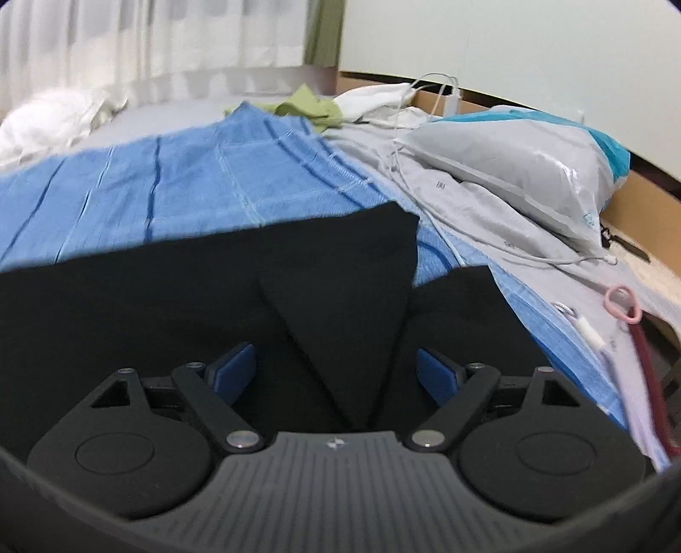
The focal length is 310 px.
true distance the point at (594, 365) to the point at (214, 68) (m) = 1.60
the point at (250, 140) range from camera (m) = 0.47
camera depth of the point at (276, 94) (m) = 1.36
depth of the point at (176, 89) (m) = 1.20
the point at (526, 178)-to-point at (123, 37) depth gap (m) = 0.55
